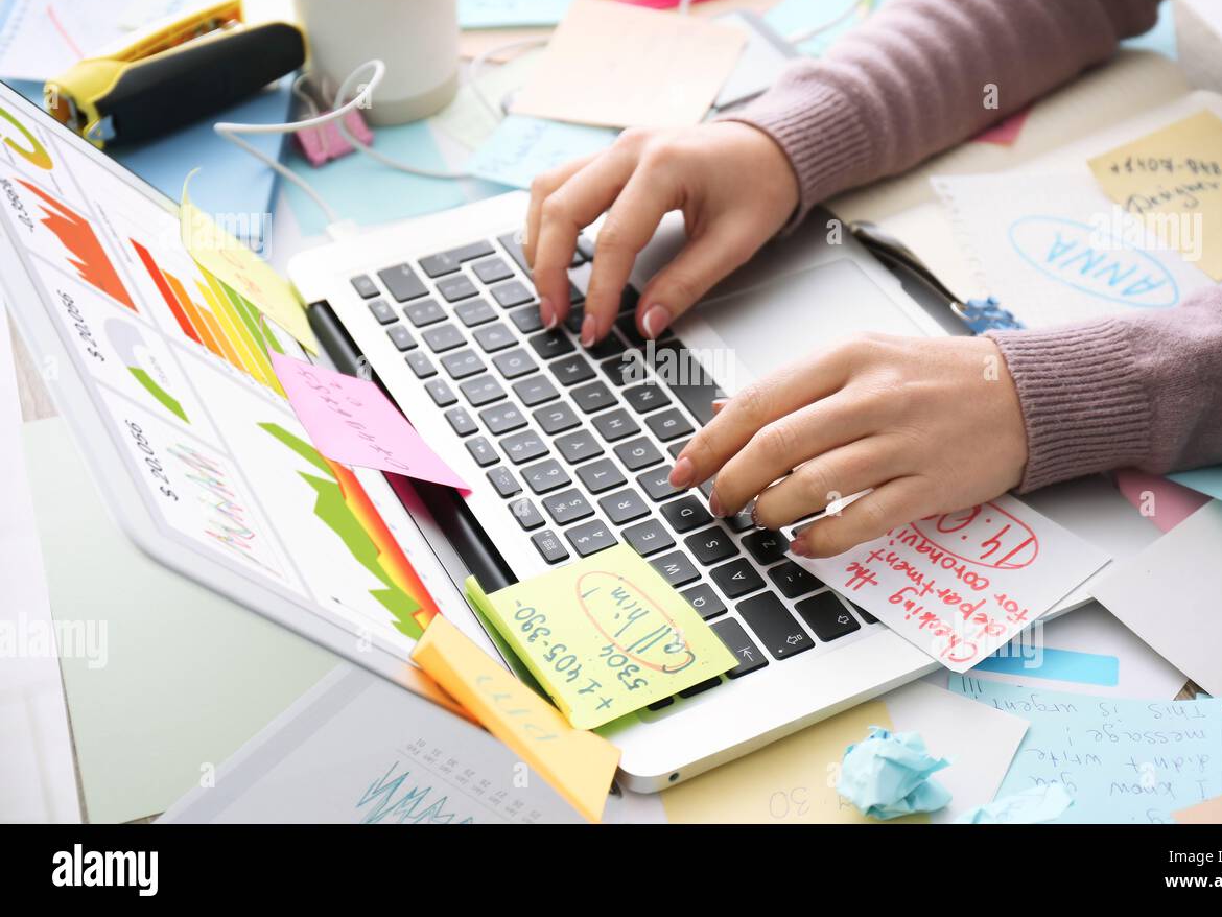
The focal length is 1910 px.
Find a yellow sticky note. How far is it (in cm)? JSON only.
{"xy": [603, 636], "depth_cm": 58.8}
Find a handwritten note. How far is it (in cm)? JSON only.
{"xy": [962, 578], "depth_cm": 62.0}
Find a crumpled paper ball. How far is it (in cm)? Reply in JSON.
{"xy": [891, 776], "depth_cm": 56.1}
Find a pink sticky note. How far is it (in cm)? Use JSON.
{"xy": [358, 423], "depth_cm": 62.7}
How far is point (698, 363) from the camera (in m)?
0.695
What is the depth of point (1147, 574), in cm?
62.2
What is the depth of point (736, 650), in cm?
59.0
